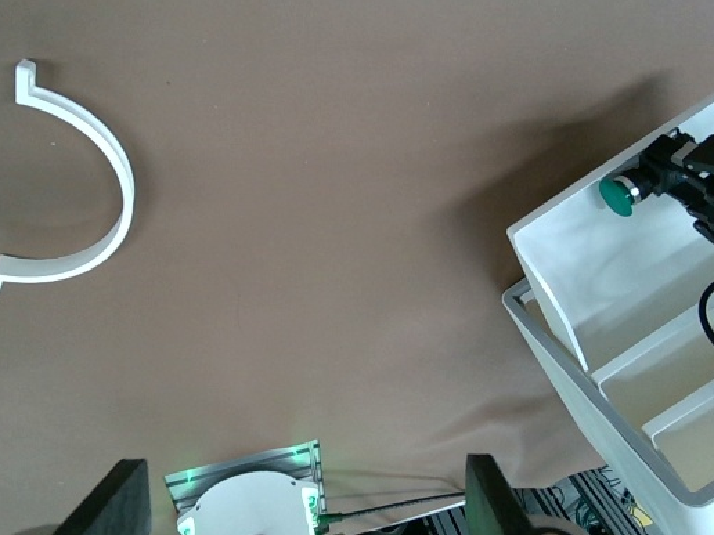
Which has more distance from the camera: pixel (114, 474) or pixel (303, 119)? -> Pixel (303, 119).
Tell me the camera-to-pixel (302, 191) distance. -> 48.1 cm.
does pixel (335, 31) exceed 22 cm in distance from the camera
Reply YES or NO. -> YES.
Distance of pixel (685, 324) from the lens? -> 49.9 cm.
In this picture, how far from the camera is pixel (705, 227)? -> 44.6 cm.
